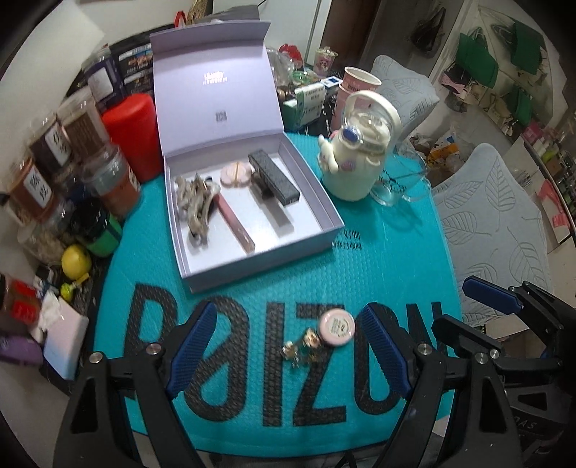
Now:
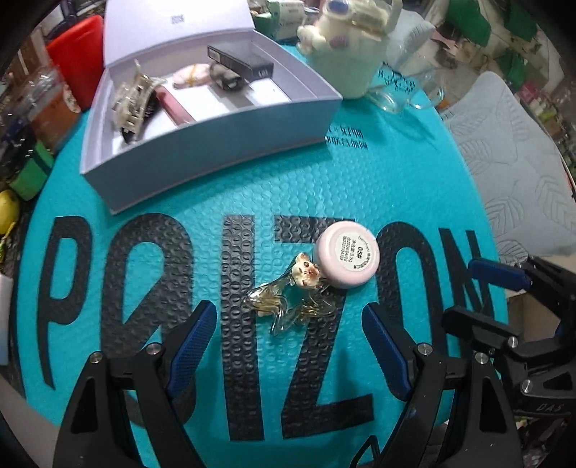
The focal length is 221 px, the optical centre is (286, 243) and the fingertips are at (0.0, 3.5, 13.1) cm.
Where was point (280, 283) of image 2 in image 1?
[297, 343]
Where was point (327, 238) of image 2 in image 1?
[325, 319]
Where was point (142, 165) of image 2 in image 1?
[219, 273]
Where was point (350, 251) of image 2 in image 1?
[337, 327]
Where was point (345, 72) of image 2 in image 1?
[352, 186]
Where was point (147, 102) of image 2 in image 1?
[208, 208]
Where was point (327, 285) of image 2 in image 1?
[323, 344]
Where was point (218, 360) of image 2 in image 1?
[261, 380]
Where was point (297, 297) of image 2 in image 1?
[306, 351]
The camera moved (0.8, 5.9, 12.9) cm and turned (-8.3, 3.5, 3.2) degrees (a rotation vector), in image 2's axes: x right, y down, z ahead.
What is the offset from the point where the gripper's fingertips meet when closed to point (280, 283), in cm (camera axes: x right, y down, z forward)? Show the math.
In image 1: (297, 343)
Lens distortion: too large to triangulate
Estimated depth ≈ 13.7 cm
Right of the camera = (x - centre x) · depth / focal length = (280 - 286) · 13.7 / 221 = -0.4 cm
Down from the camera = (y - centre y) · depth / focal length = (283 - 243) · 13.7 / 221 = 2.5 cm
Offset = (right, down, depth) - fingertips = (-0.4, 2.5, 13.7) - (0.0, 3.5, 13.1) = (-0.4, -1.0, 0.6) cm
Between the fingers? maybe
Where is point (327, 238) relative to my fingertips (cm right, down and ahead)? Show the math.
In image 1: (325, 319)
Lens distortion: too large to triangulate
Estimated depth ≈ 15.3 cm
Right of the camera = (x - centre x) · depth / focal length = (327 - 286) · 15.3 / 221 = 2.8 cm
Down from the camera = (y - centre y) · depth / focal length = (238 - 243) · 15.3 / 221 = -0.3 cm
Offset = (right, down, depth) - fingertips = (2.8, -0.3, 15.3) - (0.0, 3.5, 13.1) = (2.8, -3.8, 2.2) cm
Between the fingers? no
